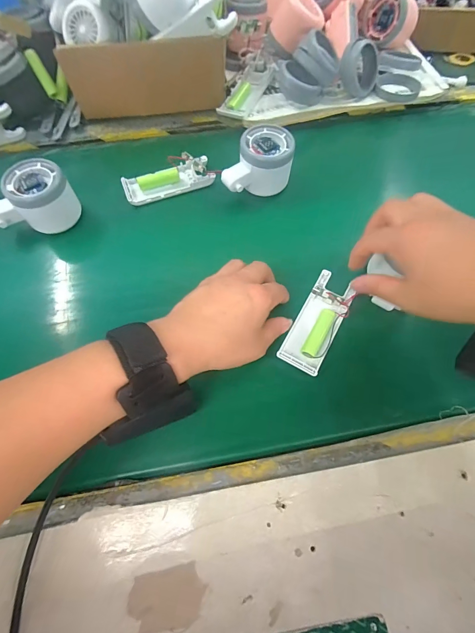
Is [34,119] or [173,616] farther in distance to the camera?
[34,119]

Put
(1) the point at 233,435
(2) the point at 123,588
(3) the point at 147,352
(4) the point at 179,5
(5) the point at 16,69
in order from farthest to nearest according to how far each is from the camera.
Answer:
(5) the point at 16,69 → (4) the point at 179,5 → (1) the point at 233,435 → (2) the point at 123,588 → (3) the point at 147,352

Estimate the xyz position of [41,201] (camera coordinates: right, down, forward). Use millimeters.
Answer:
(-193, -114, 313)

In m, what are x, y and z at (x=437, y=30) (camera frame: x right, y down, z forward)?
(0.323, -0.463, 0.512)

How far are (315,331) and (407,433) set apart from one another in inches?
4.32

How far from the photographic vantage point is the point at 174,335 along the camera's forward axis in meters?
0.202

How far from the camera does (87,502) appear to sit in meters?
0.235

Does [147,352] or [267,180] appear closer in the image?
[147,352]

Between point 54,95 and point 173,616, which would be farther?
point 54,95

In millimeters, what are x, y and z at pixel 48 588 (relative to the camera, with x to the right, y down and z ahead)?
(-126, 181, 210)

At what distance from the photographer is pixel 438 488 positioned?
0.235m

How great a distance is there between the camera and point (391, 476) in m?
0.238

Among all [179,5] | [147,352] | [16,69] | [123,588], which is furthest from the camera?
[16,69]

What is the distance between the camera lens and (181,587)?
0.688 ft

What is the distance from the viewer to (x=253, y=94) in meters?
0.429

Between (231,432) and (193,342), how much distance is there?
0.108 m

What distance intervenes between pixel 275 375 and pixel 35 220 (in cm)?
30.2

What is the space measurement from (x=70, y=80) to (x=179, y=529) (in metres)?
0.491

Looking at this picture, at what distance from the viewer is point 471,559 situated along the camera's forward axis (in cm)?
21.8

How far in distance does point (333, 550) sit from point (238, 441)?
0.100 metres

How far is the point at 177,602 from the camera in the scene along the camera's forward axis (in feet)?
0.677

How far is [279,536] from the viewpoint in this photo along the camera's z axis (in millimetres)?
222

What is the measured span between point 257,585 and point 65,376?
0.185 meters
